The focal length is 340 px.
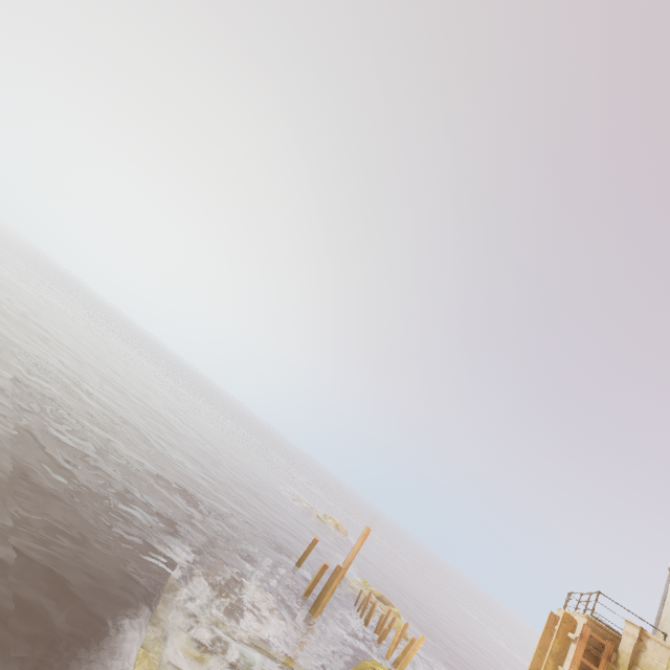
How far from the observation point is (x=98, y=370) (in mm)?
41500

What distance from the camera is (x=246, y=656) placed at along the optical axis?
38.2 ft

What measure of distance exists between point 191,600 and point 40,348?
3153 cm

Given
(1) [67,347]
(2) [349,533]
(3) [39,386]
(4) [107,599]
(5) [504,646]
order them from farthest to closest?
1. (5) [504,646]
2. (2) [349,533]
3. (1) [67,347]
4. (3) [39,386]
5. (4) [107,599]

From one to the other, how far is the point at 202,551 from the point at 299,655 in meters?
6.92

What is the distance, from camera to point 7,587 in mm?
8961

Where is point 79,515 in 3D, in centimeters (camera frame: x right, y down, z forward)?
(-1047, 739, 1370)

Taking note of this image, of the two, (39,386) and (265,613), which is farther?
(39,386)

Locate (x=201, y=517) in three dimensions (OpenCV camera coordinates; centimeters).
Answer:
(-885, 1212, 2222)

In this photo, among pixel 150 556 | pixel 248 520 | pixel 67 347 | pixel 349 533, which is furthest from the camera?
pixel 349 533

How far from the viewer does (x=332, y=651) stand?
18125 millimetres

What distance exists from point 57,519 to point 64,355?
30.4 m

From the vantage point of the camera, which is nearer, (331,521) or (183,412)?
(331,521)

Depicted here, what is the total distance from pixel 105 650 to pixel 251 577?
1191 cm

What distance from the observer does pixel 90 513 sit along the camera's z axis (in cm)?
1436

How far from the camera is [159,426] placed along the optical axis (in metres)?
36.9

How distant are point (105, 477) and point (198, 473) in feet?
45.3

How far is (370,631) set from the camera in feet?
81.4

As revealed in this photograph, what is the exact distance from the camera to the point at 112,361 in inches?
2144

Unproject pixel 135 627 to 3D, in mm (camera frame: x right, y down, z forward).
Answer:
(-6344, 9308, 10656)

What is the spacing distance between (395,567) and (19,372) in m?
70.1

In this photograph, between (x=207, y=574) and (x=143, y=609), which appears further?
(x=207, y=574)

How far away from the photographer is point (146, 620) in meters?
10.8
